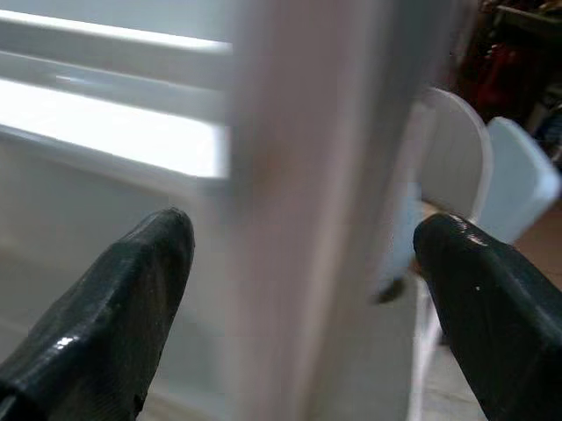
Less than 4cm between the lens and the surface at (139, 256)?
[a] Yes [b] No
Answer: [b]
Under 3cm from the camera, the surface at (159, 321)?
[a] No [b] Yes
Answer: [a]
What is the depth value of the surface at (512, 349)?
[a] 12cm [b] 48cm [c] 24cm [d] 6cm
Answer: [d]
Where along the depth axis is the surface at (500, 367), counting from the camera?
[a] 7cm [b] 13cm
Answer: [a]
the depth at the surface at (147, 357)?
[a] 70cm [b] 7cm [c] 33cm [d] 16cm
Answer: [b]
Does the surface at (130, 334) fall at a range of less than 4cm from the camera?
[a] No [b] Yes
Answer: [a]
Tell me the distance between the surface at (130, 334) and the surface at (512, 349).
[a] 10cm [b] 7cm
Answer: [b]
